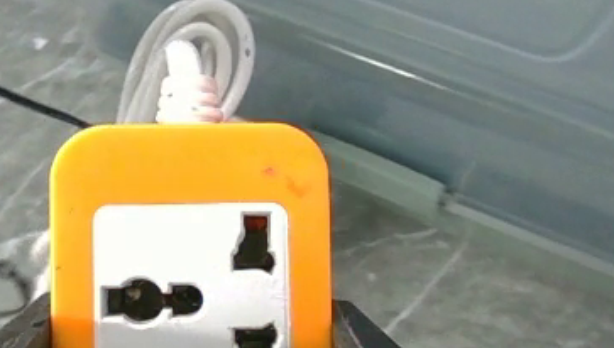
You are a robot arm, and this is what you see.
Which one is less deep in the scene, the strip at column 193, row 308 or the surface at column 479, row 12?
The strip at column 193, row 308.
